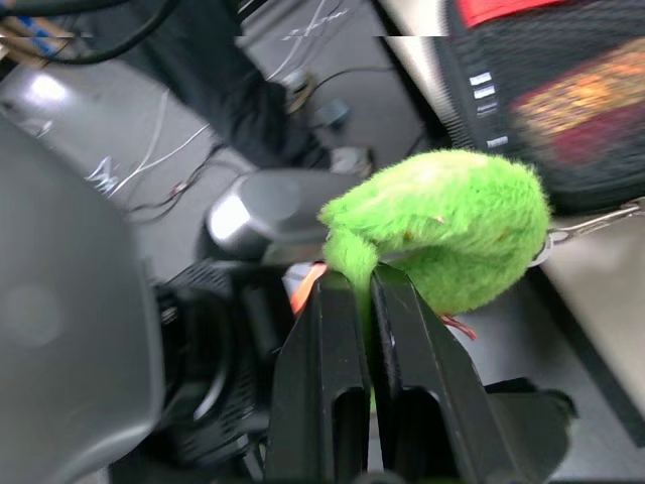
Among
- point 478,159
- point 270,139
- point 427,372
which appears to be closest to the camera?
point 427,372

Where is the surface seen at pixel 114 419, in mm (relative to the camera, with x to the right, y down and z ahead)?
(-59, 53, 113)

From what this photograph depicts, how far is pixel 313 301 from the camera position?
7.7 centimetres

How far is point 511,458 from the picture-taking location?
0.055 meters

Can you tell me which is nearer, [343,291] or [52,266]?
[343,291]

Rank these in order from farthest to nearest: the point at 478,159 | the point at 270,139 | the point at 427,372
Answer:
the point at 270,139 → the point at 478,159 → the point at 427,372

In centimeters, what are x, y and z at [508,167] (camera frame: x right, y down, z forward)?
(4.3, -1.6, 8.8)

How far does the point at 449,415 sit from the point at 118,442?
0.103 m

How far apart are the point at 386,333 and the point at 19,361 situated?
0.095m

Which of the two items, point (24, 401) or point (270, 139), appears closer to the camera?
point (24, 401)

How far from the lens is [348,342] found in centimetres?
6.8

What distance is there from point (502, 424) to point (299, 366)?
33 millimetres

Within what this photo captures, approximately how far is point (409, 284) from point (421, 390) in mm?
22

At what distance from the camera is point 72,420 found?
0.349 ft

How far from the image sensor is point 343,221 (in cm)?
8.8

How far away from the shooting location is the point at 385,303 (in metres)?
0.074

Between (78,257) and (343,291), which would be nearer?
(343,291)

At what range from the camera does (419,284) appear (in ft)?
0.340

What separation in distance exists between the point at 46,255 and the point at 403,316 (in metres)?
0.100

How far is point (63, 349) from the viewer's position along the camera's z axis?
0.351ft

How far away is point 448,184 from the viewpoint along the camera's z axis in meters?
0.082

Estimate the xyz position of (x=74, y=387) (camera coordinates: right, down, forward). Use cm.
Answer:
(-6.8, 4.2, 10.8)
